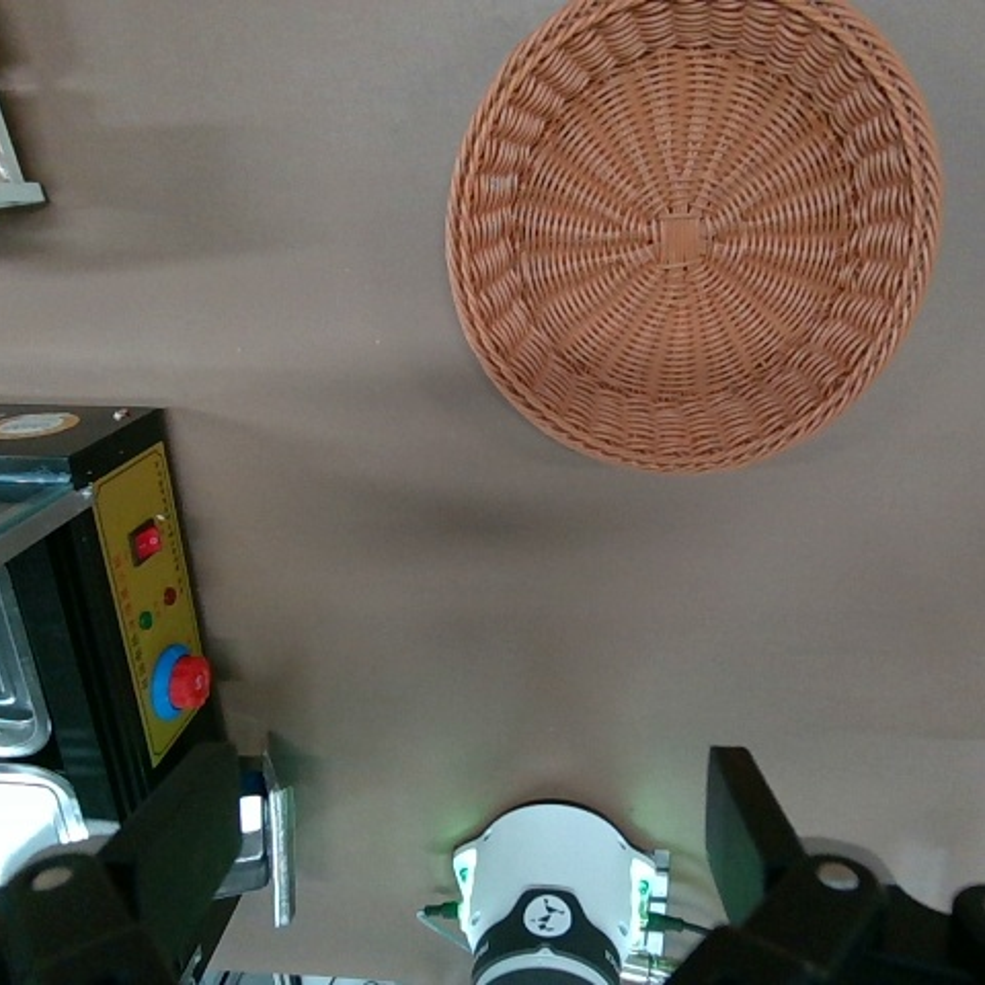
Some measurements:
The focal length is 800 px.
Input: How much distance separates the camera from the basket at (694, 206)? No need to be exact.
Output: Approximately 51cm
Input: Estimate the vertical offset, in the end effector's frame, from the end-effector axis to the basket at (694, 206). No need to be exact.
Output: Up 18cm
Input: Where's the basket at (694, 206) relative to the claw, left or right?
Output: Right
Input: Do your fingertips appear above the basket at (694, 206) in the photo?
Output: No
